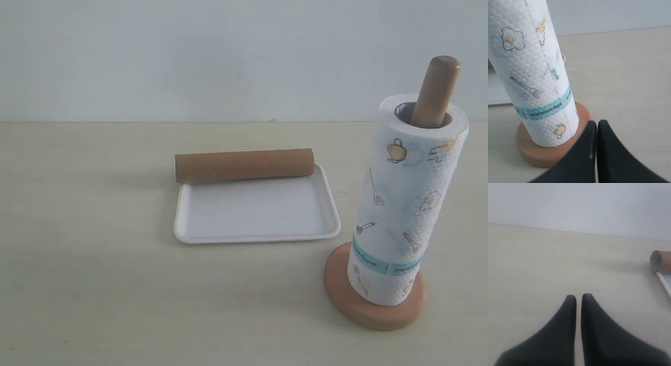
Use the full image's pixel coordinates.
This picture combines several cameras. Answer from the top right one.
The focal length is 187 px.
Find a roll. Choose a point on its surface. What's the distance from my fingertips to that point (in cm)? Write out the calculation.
Where the fingertips would meet: pixel (597, 133), depth ≈ 12.0 cm
Roll: pixel (534, 72), depth ≈ 18.9 cm
Forward = object depth - fingertip depth = 18.9 - 12.0 = 6.9 cm
Right of the fingertips ≈ -6.3 cm
Down from the fingertips ≈ -4.3 cm
Total distance = √(forward² + right² + down²) = √(6.9² + (-6.3)² + (-4.3)²) = 10.3 cm
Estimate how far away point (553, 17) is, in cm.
64.9
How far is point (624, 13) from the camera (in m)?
0.622
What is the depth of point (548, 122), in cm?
23.5
